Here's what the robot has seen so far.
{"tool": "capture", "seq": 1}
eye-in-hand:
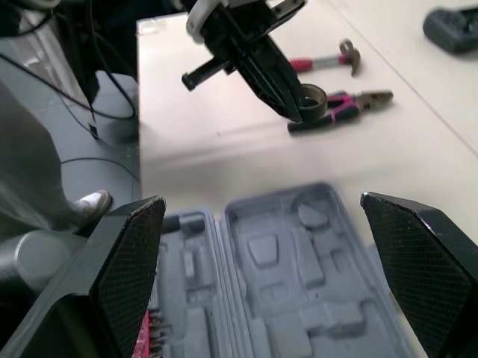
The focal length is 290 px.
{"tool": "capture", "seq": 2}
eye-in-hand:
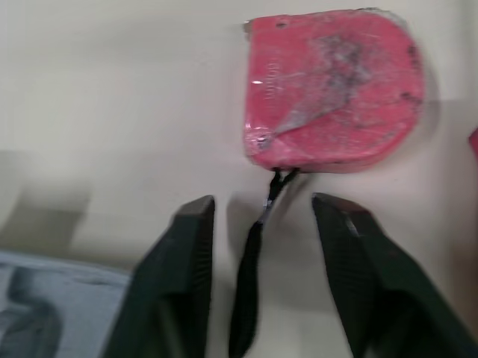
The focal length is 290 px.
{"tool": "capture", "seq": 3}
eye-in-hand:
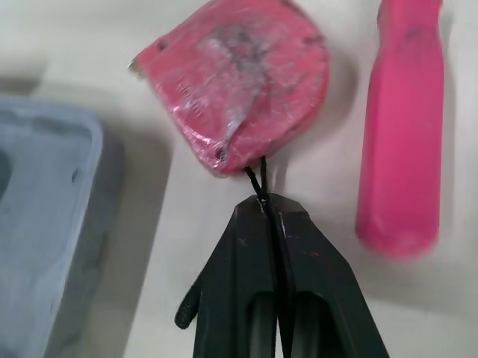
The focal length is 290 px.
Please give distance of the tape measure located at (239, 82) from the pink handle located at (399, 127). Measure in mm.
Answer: 49
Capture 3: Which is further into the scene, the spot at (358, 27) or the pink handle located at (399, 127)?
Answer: spot at (358, 27)
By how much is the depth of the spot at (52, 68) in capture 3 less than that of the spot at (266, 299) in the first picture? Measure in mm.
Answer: 121
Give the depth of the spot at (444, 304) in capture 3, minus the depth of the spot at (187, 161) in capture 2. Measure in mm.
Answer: -28
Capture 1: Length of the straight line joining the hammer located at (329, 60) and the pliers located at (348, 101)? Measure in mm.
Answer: 103
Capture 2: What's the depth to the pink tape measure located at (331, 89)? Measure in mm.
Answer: 96
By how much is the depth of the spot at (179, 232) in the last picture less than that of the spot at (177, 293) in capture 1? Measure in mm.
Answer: 156
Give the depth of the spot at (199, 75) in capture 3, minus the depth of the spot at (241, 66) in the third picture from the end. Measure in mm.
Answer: -149
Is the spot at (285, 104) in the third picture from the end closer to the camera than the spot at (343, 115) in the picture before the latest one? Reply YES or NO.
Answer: NO.
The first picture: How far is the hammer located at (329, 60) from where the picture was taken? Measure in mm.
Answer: 451
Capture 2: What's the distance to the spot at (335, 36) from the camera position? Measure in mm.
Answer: 99
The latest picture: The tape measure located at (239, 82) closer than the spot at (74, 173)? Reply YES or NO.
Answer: YES.
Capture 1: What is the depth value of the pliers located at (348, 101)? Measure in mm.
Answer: 386
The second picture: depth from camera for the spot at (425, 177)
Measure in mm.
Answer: 94
